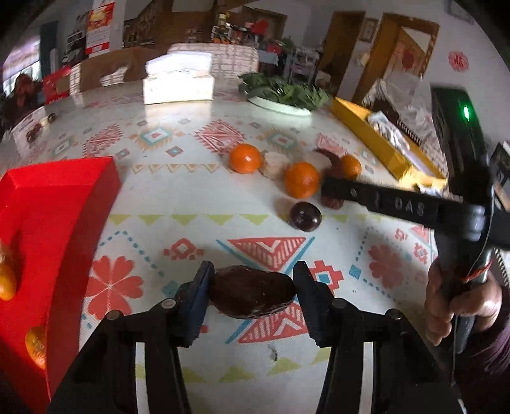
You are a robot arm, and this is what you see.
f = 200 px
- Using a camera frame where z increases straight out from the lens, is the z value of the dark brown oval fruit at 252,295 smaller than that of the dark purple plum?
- yes
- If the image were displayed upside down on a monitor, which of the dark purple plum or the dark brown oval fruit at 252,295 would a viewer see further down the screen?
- the dark purple plum
